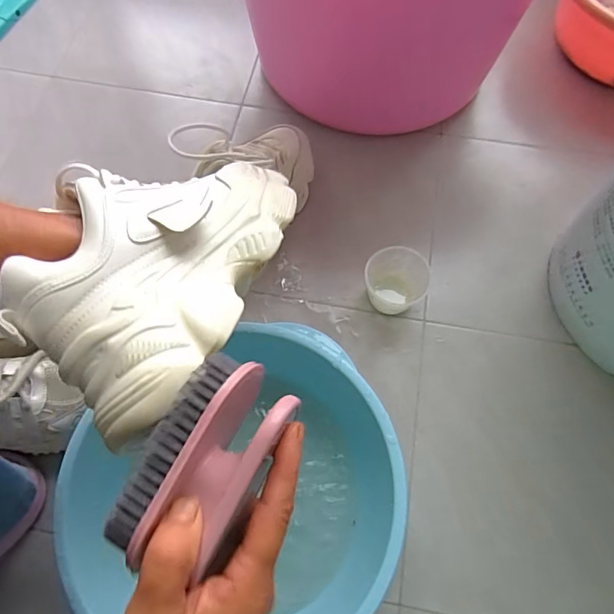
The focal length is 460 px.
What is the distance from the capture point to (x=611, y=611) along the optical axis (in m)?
0.441

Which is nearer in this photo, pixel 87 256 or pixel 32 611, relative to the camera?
pixel 87 256

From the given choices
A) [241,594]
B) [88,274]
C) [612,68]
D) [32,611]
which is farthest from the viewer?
[612,68]

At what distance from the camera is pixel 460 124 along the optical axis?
680mm

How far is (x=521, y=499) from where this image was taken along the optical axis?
483mm

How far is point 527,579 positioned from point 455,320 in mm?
279

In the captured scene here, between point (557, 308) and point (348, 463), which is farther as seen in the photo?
point (557, 308)

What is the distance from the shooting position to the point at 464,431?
0.515m

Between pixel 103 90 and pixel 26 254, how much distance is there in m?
0.554

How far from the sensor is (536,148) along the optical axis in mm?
683

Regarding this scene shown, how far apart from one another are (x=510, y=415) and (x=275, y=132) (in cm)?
44.3

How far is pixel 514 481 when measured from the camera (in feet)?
1.612

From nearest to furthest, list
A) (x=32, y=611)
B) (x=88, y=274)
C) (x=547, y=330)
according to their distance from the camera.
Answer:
(x=88, y=274) → (x=32, y=611) → (x=547, y=330)

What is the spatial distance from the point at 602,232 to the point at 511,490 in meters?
0.285

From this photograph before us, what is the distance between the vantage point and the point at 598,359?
531 millimetres

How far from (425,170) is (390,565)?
509 mm

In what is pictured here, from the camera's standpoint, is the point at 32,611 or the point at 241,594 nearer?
the point at 241,594

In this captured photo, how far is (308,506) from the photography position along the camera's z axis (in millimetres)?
461

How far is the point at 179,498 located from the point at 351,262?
0.431 m

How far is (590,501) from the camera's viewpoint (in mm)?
479

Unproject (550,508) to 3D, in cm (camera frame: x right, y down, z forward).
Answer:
(25.4, 21.0, 47.7)

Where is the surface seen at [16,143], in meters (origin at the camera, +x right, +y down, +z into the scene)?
(-0.462, -0.259, 0.726)

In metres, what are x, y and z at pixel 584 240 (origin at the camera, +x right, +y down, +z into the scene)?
(0.304, -0.073, 0.502)
